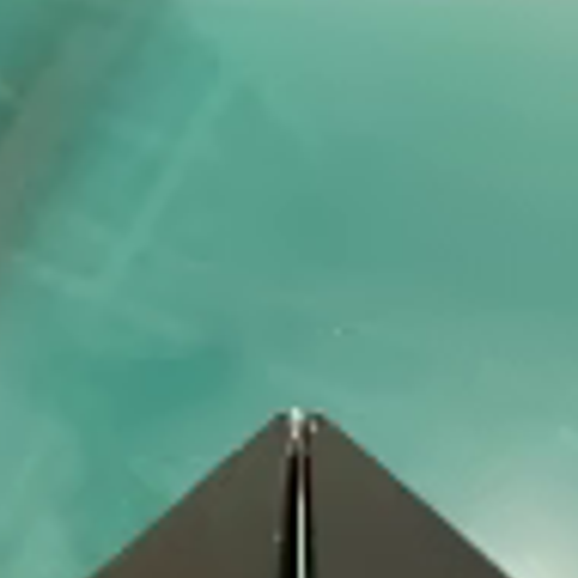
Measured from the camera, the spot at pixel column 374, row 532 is 5 in away.
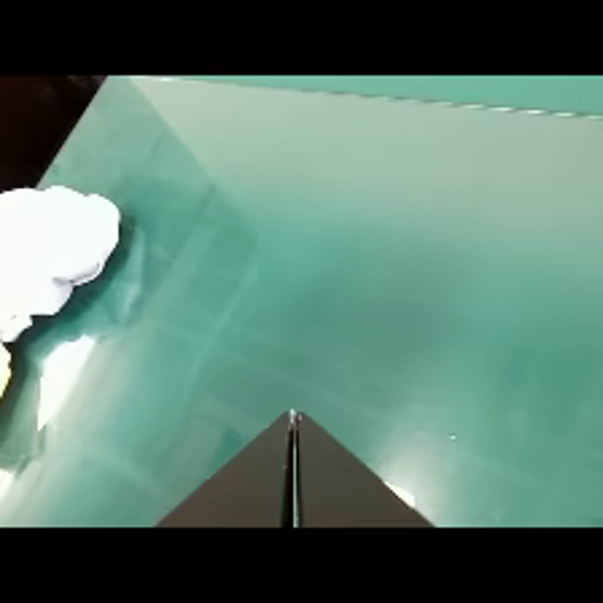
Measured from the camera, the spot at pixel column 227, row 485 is 5 in away.
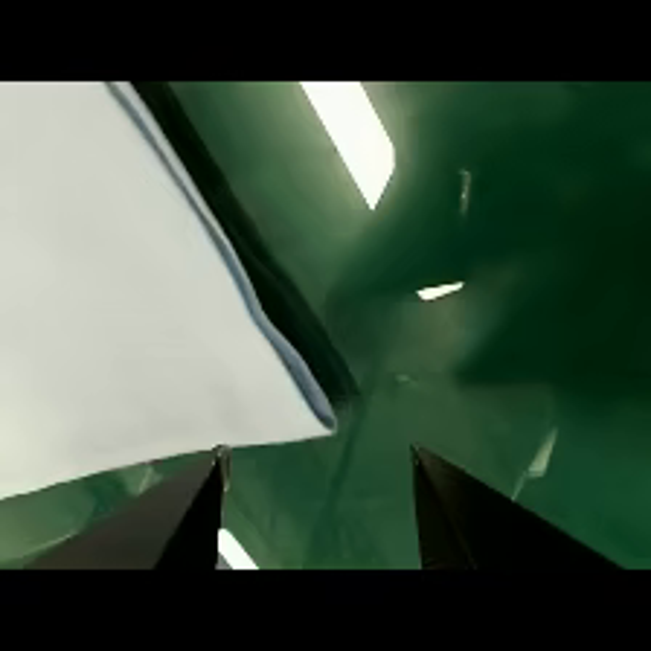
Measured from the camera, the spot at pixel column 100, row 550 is 4 in away.
